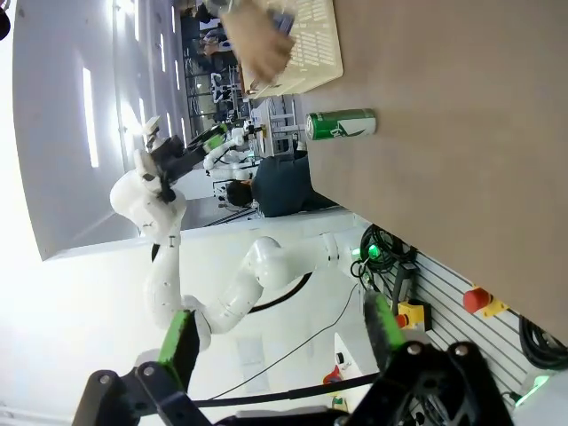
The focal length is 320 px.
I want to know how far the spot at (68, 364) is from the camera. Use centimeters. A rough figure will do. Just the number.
193

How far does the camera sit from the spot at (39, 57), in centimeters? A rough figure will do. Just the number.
174

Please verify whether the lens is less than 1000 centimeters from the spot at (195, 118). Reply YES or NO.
YES.

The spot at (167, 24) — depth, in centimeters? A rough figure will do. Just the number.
554

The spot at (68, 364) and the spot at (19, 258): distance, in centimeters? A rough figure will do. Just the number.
91

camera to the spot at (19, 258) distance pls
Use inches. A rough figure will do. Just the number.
70

